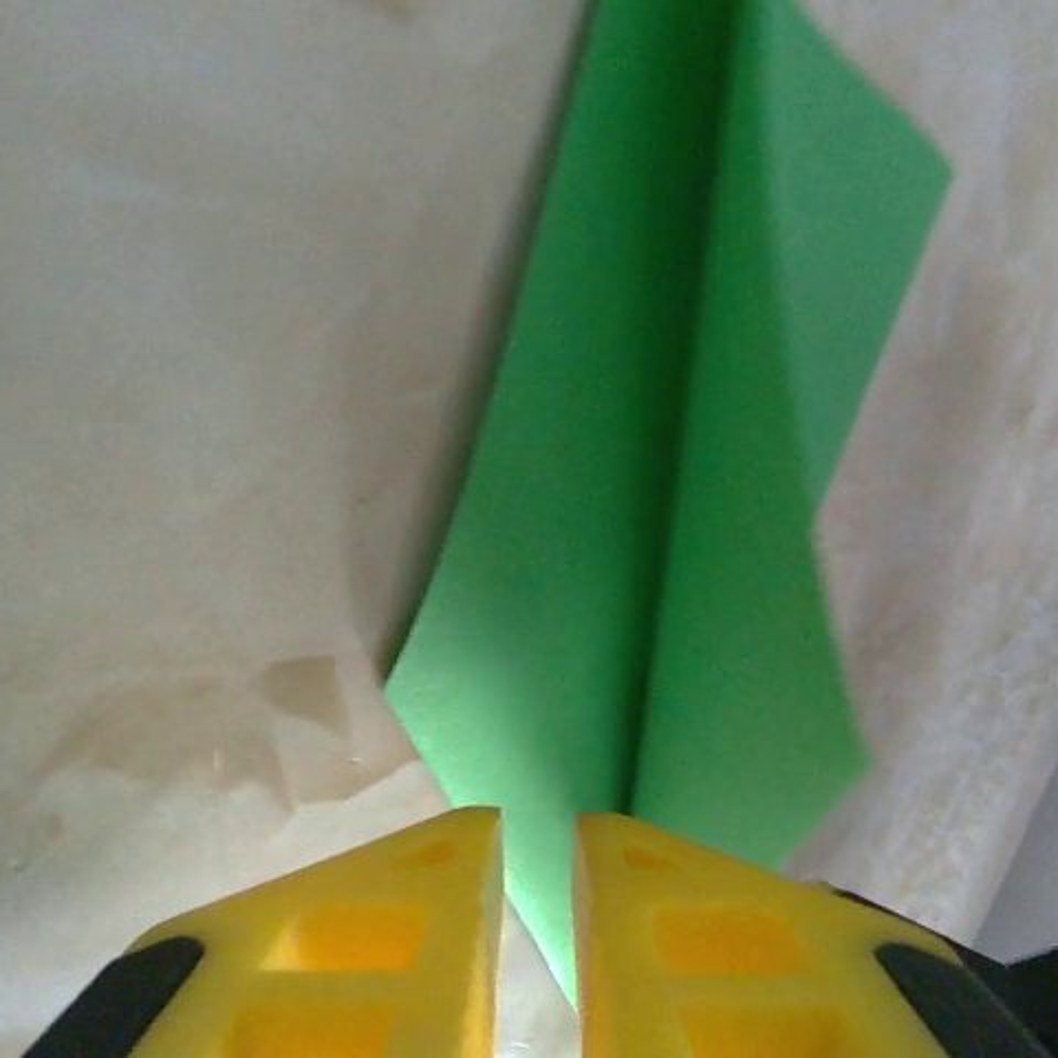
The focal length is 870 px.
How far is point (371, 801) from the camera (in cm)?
11.3
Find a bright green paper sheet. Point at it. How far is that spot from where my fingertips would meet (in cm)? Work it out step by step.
Where the fingertips would meet: pixel (539, 852), depth ≈ 9.4 cm
Bright green paper sheet: pixel (622, 649), depth ≈ 14.1 cm
Ahead = object depth - fingertip depth = 14.1 - 9.4 = 4.7 cm
Right of the fingertips ≈ 1.4 cm
Down from the fingertips ≈ -1.6 cm
Total distance = sqrt(ahead^2 + right^2 + down^2) = sqrt(4.7^2 + 1.4^2 + (-1.6)^2) = 5.2 cm
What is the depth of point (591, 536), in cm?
12.4
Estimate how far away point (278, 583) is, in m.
0.091
